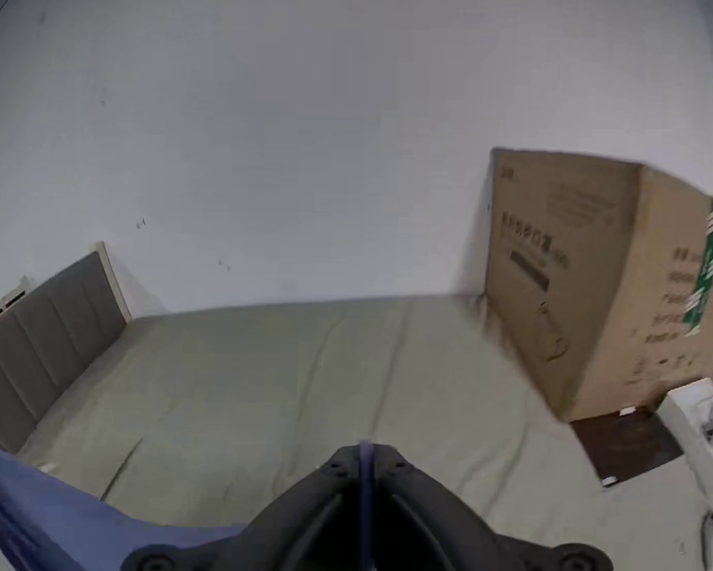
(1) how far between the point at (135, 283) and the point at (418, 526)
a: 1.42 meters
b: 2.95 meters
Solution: a
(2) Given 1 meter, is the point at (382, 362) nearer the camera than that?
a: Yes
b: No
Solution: a
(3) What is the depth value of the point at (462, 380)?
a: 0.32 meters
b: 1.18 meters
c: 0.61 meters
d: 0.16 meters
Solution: c
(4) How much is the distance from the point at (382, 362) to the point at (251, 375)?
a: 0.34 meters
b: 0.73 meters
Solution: a
